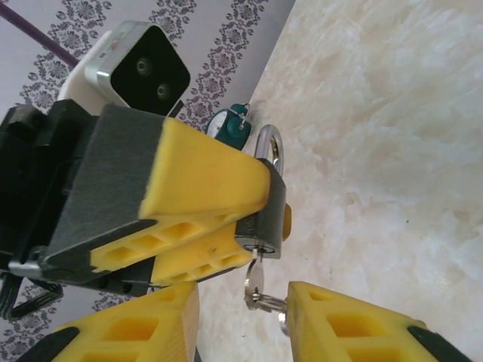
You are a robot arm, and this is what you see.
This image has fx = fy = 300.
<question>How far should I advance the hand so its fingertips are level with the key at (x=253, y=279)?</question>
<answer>0.008 meters.</answer>
